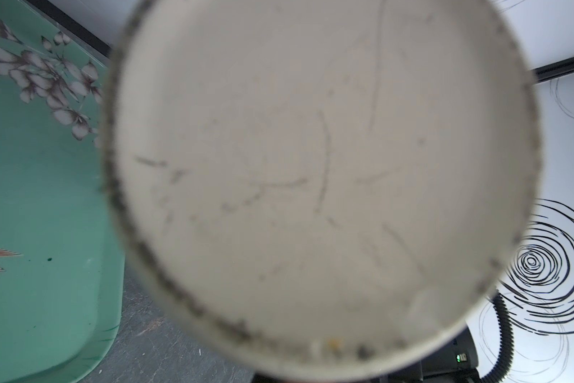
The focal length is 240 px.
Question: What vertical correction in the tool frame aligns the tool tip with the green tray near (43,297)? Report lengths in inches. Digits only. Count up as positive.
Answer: -2.8

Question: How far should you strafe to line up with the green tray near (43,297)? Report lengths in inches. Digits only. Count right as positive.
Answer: -8.7

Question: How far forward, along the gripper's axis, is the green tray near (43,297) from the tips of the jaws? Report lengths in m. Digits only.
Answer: 0.081

